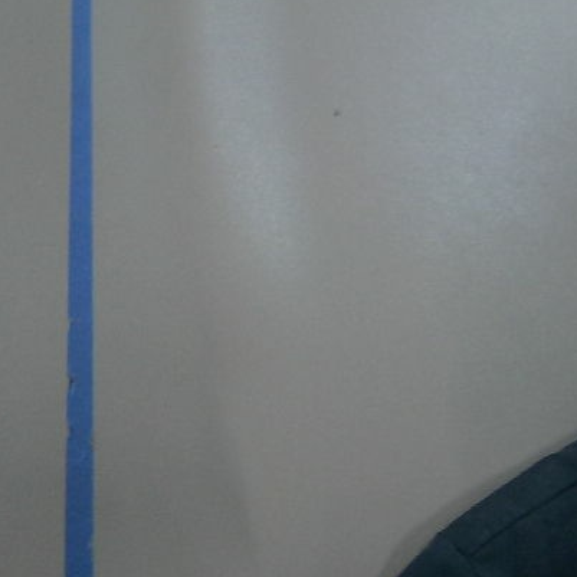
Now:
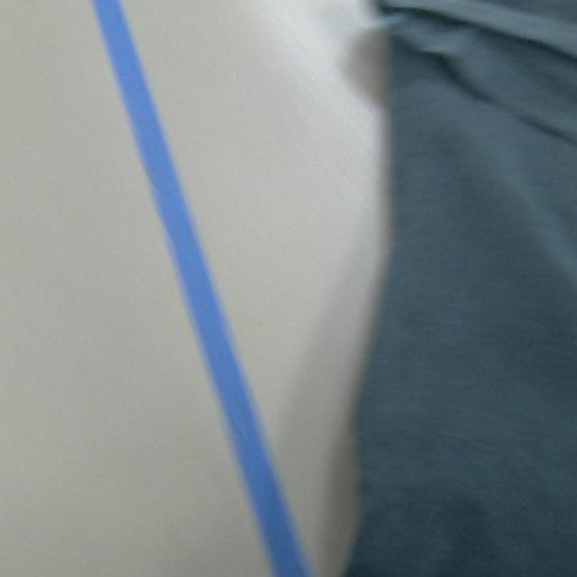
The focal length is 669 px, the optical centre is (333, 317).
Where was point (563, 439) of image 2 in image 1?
out of view
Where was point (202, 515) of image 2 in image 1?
out of view
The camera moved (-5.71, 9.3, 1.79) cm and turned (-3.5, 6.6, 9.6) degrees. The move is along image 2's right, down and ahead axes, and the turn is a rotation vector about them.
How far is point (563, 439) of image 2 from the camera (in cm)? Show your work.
Match in image 1: out of view, so can't triangulate
Estimated depth ≈ 20.8 cm
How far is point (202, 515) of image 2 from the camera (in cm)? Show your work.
Match in image 1: out of view, so can't triangulate
Estimated depth ≈ 19.6 cm
